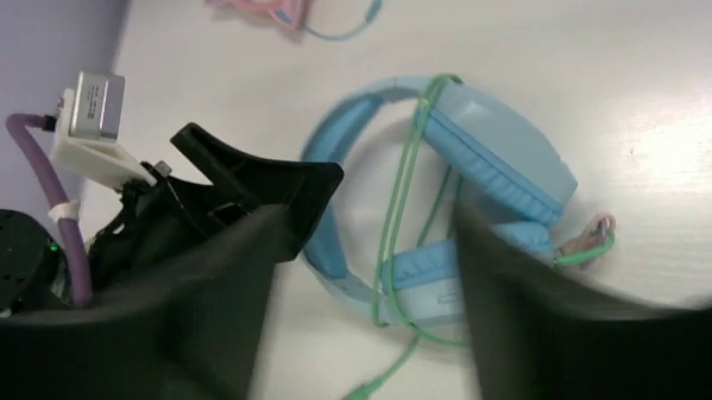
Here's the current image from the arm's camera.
[request] distance gripper fingertips→the large light-blue headphones at (497, 151) in mm?
[reply] 158
